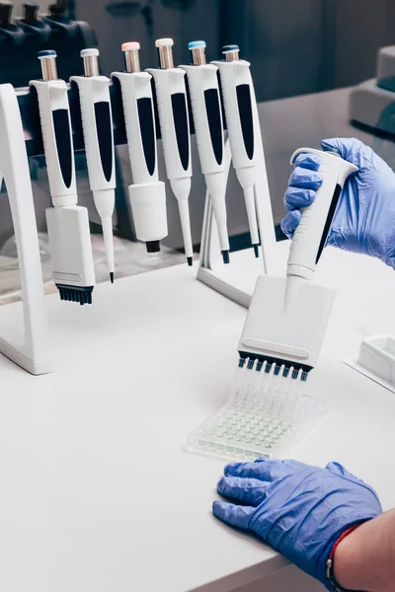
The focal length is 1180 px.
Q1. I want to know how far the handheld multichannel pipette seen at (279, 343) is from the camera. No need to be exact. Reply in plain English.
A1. The scene depth at the handheld multichannel pipette seen at (279, 343) is 1142 mm.

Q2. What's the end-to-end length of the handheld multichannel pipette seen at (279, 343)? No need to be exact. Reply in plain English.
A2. The object referred to as the handheld multichannel pipette seen at (279, 343) is roughly 307 mm long.

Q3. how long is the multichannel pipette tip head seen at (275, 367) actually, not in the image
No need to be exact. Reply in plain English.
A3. The longest measurement of the multichannel pipette tip head seen at (275, 367) is around 69 mm.

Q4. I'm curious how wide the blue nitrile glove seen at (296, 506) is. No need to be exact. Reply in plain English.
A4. The real-world width of the blue nitrile glove seen at (296, 506) is close to 83 mm.

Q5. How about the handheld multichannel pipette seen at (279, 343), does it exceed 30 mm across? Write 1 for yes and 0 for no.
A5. 1

